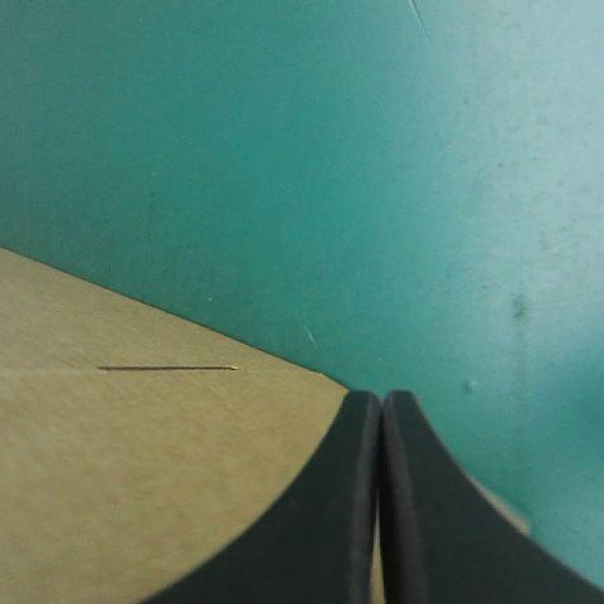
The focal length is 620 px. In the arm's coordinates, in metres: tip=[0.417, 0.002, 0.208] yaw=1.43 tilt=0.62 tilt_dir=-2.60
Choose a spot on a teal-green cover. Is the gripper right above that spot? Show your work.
Teal-green cover: at (495, 208)
Spot straight below the gripper: (513, 389)
Error right in the picture ≈ -0.007 m
Error up in the picture ≈ 0.072 m
Picture right, in the arm's axes = (cos(yaw), sin(yaw)) = (cos(1.43), sin(1.43)) = (0.140, 0.990)
Picture up, in the arm's axes = (-sin(yaw), cos(yaw)) = (-0.990, 0.140)
Move = error right * picture right + error up * picture up = -0.007 * (0.140, 0.990) + 0.072 * (-0.990, 0.140) = (-0.072, 0.003) m
New position = tip + move = (0.417, 0.002) + (-0.072, 0.003) = (0.345, 0.005) m
Length of the move = sqrt((-0.072)^2 + 0.003^2) = 0.072 m
Lined up (within 0.02 m)? 0.072 >= 0.02, so no
